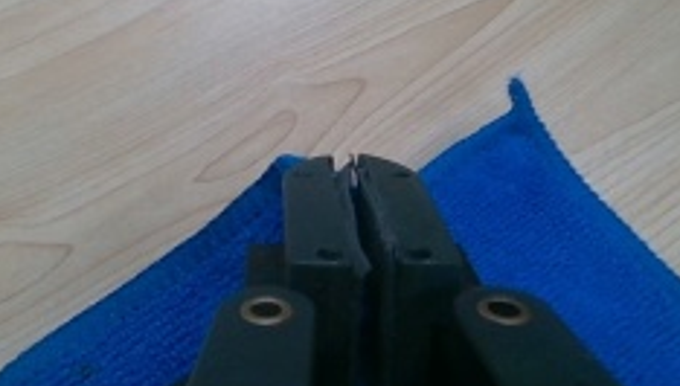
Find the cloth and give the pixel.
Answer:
[547,248]

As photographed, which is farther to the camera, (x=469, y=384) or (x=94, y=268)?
(x=94, y=268)

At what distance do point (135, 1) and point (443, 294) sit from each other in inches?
6.61

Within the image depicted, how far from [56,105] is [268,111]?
6.4 centimetres

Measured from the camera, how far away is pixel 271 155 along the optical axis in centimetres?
18.1

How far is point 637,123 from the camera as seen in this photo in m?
0.201

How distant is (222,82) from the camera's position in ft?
0.630

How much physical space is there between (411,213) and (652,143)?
134 millimetres

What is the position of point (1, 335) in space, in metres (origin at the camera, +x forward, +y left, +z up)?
(0.147, 0.082, -0.035)

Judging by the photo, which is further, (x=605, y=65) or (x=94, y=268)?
(x=605, y=65)

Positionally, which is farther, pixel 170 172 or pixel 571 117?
pixel 571 117

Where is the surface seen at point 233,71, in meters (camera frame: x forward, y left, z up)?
(0.195, 0.034, 0.038)

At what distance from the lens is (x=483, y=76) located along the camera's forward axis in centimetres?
20.4

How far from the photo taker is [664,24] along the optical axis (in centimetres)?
22.4

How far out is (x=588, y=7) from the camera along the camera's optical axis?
8.87 inches

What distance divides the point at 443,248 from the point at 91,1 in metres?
0.169

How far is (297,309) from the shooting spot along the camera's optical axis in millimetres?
73

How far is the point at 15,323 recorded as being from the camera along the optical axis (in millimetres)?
149
